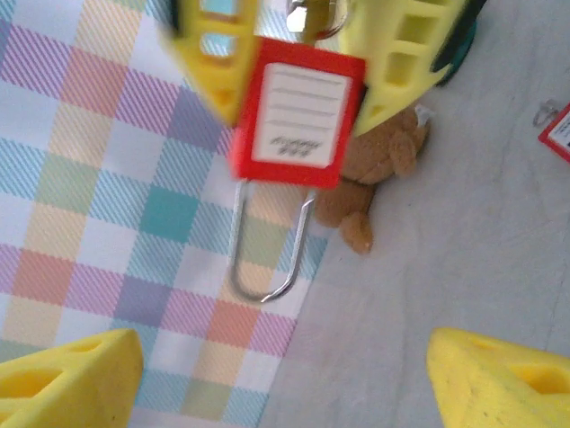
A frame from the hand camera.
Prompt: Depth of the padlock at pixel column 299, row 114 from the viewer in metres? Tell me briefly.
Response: I'd say 0.115 metres.

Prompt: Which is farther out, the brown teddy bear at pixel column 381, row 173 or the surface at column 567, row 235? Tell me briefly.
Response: The brown teddy bear at pixel column 381, row 173 is more distant.

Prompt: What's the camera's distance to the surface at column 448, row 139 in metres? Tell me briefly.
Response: About 0.413 metres.

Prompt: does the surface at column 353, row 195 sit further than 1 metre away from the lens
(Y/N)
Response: N.

